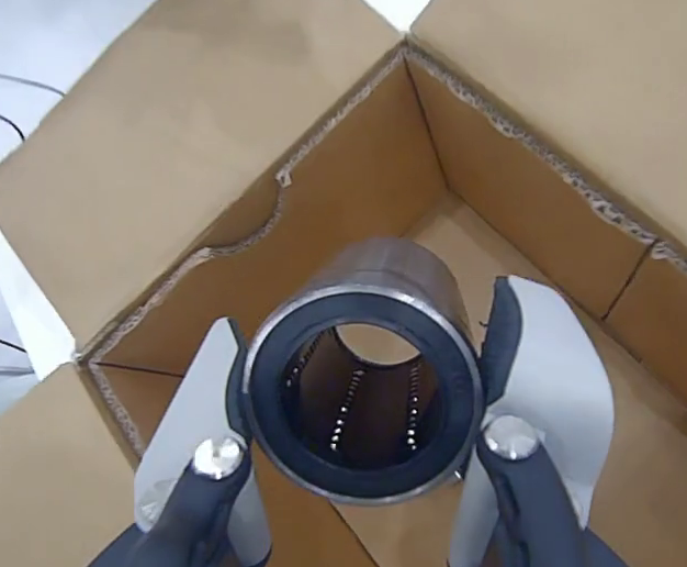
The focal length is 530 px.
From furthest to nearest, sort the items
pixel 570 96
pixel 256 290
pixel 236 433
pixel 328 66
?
1. pixel 256 290
2. pixel 328 66
3. pixel 570 96
4. pixel 236 433

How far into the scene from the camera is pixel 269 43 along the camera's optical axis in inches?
10.84

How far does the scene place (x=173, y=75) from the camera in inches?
11.28

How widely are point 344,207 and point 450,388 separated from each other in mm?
238

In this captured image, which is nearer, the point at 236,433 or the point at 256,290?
the point at 236,433

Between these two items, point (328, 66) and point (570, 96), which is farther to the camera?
point (328, 66)

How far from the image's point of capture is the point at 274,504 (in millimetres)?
302

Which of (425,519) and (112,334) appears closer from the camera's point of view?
(112,334)

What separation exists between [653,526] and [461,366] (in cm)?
28.7

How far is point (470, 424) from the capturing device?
0.325 feet

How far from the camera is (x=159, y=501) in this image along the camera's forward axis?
0.09 metres

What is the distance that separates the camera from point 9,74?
1.59m

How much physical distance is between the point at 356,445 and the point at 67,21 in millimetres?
1843

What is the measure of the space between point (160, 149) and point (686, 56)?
244 millimetres

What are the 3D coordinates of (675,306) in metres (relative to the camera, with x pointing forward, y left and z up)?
(0.223, -0.148, -0.010)

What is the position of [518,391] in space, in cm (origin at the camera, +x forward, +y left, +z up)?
(9.3, -3.1, -2.0)

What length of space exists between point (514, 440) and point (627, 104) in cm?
17.5

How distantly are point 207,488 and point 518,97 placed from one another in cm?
20.5

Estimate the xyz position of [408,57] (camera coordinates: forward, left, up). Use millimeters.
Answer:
(262, -30, 110)

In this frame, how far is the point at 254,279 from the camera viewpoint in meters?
0.32

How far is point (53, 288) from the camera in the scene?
0.928 feet

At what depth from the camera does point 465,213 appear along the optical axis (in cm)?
38.9

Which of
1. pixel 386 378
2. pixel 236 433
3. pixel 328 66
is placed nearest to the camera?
pixel 236 433
